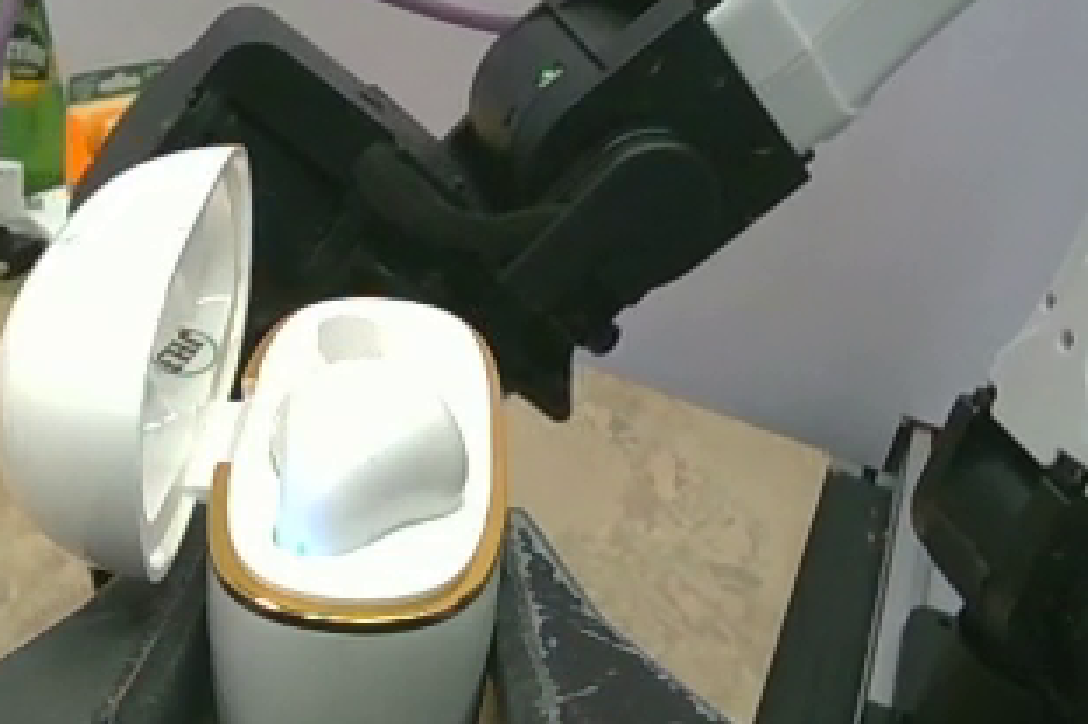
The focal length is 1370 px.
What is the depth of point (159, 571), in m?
0.103
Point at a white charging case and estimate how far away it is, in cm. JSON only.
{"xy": [351, 645], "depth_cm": 9.4}
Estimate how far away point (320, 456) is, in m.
0.098
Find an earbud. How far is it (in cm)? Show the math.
Location: (372, 459)
Edge pixels: (279, 462), (467, 449)
Span in pixels = sqrt((467 - 279)**2 + (462 - 449)**2) = 188 px
Physical span ~ 1.4 cm
Distance = focal length * physical span / span in pixels = 1370 * 1.4 / 188 = 10.2 cm
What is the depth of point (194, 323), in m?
0.121
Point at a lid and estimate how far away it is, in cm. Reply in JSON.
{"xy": [124, 330], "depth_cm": 9.7}
